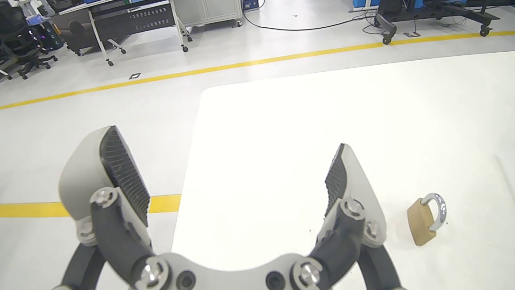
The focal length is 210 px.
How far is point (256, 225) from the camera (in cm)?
28.5
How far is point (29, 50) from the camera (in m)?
3.31
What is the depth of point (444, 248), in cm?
22.7
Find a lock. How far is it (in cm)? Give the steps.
Position in the image: (423, 226)
Opposite edges: (419, 198), (435, 235)
Apparent size = √((435 − 419)² + (235 − 198)²) = 40 px
Actual size ≈ 4.3 cm
Depth = focal length × actual size ÷ apparent size = 210 × 4.3 ÷ 40 = 22.6 cm
